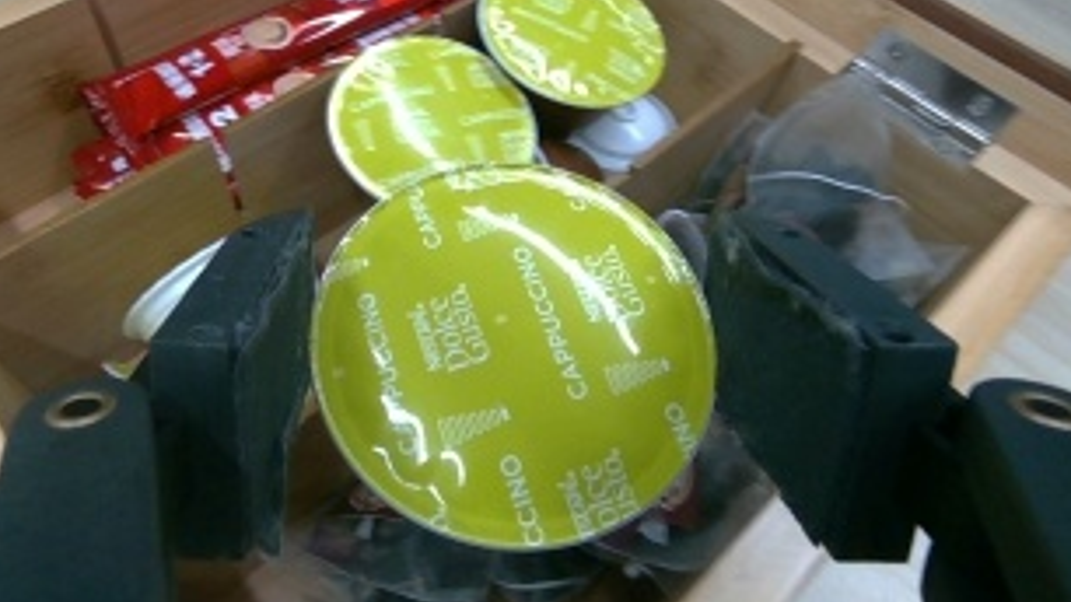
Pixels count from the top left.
The lid at pixel x=512, y=330 measures 4.4 cm across.
Seen from the camera, the lid at pixel x=512, y=330 lies at a depth of 8.3 cm.
